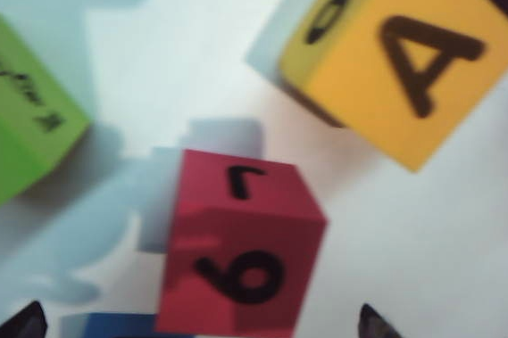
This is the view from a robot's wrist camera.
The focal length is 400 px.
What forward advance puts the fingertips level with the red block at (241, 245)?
That'd be 1.3 in.
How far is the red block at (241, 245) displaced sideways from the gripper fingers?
Close to 0.4 in to the right.
